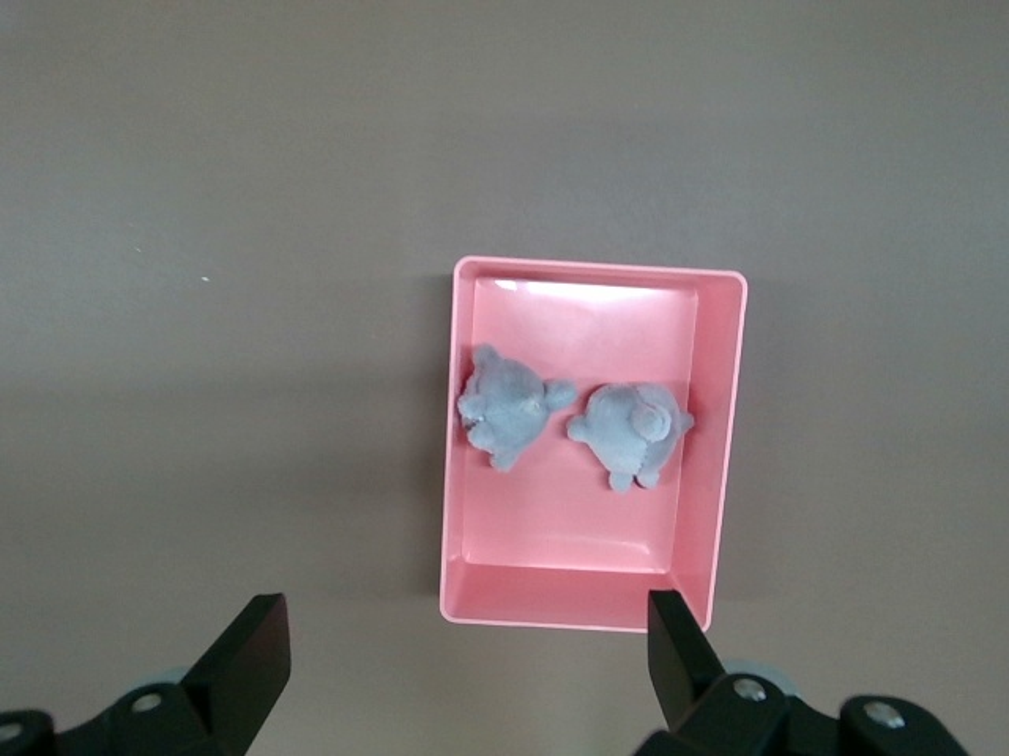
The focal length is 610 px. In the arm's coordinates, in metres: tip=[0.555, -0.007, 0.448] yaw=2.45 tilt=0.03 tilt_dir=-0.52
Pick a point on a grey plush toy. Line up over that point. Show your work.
Grey plush toy: pixel (506, 405)
Where the gripper would land: (505, 396)
Gap right in the image: about 0.000 m
Gap up in the image: about -0.008 m
Image right, in the arm's axes = (cos(yaw), sin(yaw)) = (cos(2.45), sin(2.45)) = (-0.770, 0.638)
Image up, in the arm's axes = (-sin(yaw), cos(yaw)) = (-0.638, -0.770)
Move = gap right * image right + gap up * image up = 0.000 * (-0.770, 0.638) + (-0.008) * (-0.638, -0.770) = (0.005, 0.006) m
Goal = tip + move = (0.555, -0.007) + (0.005, 0.006) = (0.560, -0.001) m
Length of the move = sqrt(0.005^2 + 0.006^2) = 0.008 m
Lined up to begin with (within 0.02 m)? 0.008 < 0.02, so yes
